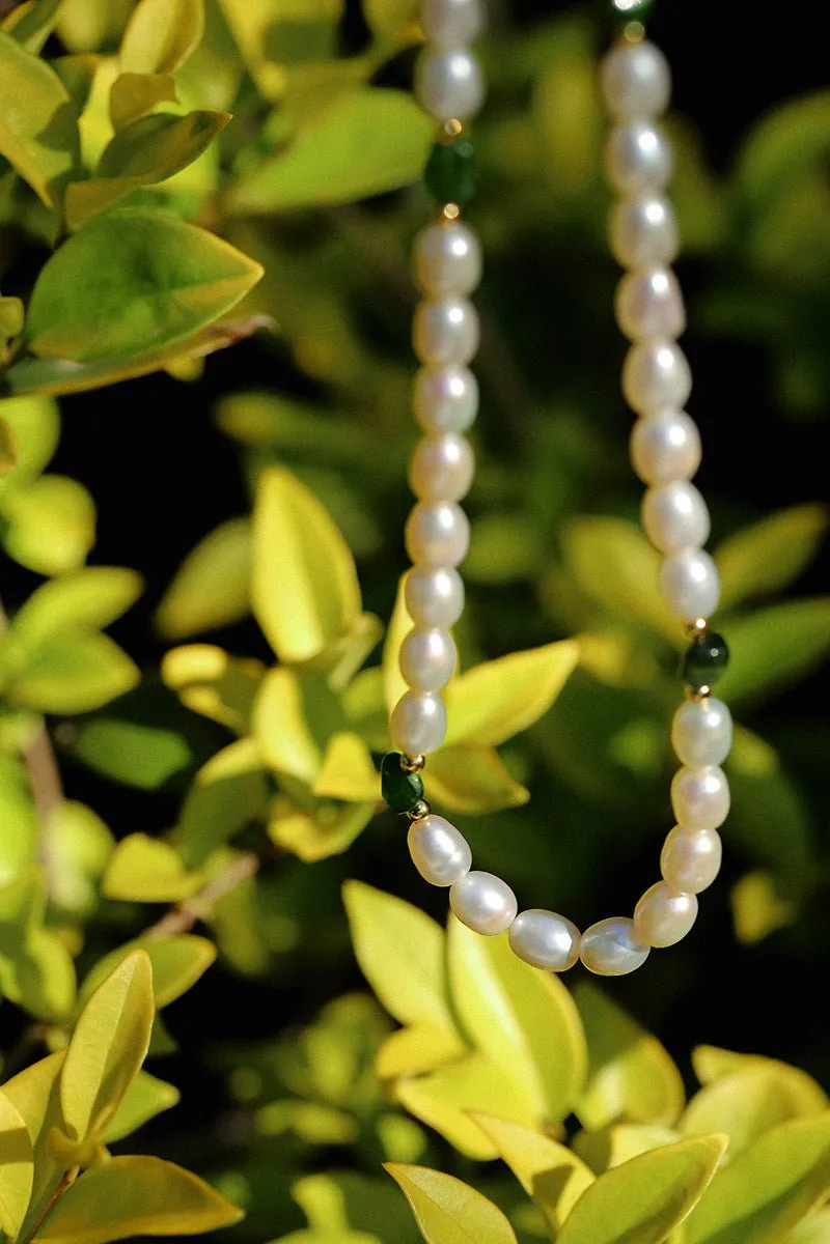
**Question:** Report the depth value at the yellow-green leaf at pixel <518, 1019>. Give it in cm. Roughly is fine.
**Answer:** 21 centimetres

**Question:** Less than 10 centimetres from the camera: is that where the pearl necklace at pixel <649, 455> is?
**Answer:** No

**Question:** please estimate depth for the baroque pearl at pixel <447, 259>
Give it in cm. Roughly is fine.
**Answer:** 22 centimetres

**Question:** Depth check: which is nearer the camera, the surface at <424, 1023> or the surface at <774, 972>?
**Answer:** The surface at <424, 1023>

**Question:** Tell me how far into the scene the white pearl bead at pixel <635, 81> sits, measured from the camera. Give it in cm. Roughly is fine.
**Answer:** 21 centimetres

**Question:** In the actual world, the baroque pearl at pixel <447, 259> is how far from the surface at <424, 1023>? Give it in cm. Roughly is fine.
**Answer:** 9 centimetres

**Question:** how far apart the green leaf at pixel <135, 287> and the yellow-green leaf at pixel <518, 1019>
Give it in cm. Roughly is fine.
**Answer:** 9 centimetres

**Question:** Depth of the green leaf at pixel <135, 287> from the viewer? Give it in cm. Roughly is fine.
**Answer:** 19 centimetres

